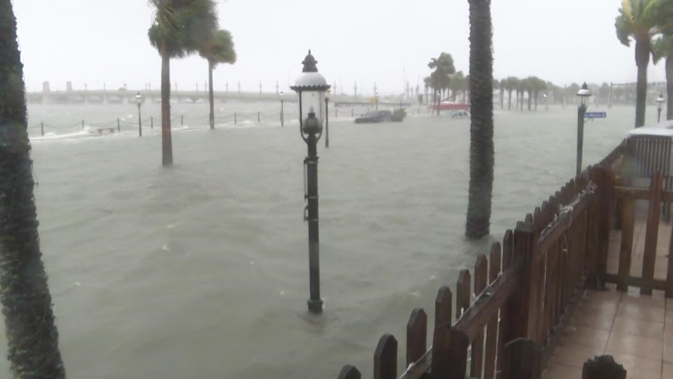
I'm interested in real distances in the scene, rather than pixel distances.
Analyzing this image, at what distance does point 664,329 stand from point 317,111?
11.4 ft

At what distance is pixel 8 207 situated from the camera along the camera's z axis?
9.94ft

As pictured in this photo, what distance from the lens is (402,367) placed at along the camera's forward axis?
532 centimetres

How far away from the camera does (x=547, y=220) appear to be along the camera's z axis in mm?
4102

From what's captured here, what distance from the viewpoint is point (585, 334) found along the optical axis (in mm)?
4715

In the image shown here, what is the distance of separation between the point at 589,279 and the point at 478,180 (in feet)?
12.7

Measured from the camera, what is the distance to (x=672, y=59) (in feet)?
88.8

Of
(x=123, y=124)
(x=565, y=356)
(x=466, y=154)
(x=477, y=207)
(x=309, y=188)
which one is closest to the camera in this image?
(x=565, y=356)

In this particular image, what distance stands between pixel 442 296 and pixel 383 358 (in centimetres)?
52

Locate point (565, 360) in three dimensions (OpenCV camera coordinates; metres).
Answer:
(1.57, 1.16, 4.28)

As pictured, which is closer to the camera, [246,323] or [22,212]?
[22,212]

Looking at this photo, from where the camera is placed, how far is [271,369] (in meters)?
5.58

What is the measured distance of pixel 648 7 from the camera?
22375 millimetres

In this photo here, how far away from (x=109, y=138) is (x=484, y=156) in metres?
33.1

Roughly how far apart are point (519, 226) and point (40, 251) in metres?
2.58

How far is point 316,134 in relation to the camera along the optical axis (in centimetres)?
621

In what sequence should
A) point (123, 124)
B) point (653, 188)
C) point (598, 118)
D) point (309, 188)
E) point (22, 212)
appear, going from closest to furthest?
point (22, 212)
point (653, 188)
point (309, 188)
point (598, 118)
point (123, 124)

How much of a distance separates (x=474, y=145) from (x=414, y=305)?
316 centimetres

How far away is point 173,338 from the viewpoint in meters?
6.12

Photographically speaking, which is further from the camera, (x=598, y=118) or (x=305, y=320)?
(x=598, y=118)

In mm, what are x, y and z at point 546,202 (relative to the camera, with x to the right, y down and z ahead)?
(1400, 85, 4184)

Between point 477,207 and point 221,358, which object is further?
point 477,207

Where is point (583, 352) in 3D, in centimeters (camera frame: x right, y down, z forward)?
(174, 114, 441)
